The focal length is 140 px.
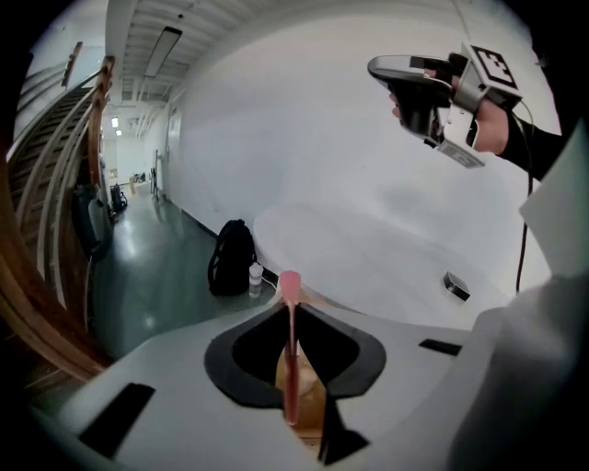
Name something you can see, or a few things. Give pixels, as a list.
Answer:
- thin pink stick (289,354)

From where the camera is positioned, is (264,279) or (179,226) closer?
(264,279)

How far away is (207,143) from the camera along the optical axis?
1168mm

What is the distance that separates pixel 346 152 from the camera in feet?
1.948

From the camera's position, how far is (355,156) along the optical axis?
1.898 ft

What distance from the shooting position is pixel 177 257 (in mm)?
1253

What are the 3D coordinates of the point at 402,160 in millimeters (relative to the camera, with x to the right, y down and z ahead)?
(483, -328, 472)

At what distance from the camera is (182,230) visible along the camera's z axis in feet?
5.440

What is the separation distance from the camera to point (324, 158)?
26.06 inches

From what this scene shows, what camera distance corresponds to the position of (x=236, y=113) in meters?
0.872

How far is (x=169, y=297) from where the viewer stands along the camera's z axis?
0.884 m

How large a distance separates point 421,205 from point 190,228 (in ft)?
7.727

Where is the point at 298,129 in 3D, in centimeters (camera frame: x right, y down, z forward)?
(3.5, -60.5, 67.9)

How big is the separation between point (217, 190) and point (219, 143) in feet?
1.518

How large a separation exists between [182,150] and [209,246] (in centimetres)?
155.1

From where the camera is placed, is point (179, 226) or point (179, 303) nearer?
point (179, 303)

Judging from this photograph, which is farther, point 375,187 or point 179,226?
point 179,226

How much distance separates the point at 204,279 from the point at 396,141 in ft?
5.375
